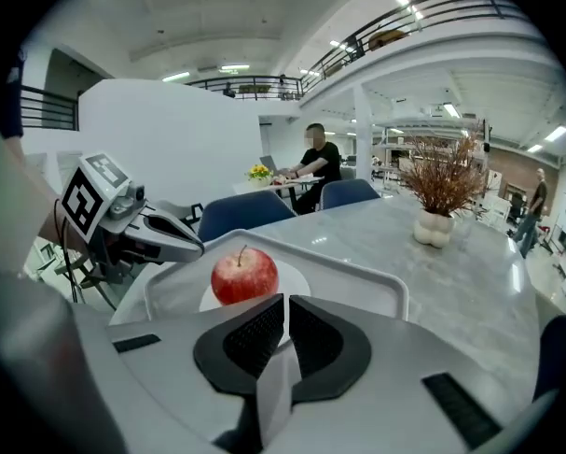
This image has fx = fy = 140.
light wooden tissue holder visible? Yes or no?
No.
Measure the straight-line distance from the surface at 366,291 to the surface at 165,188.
Approx. 119.2 inches.
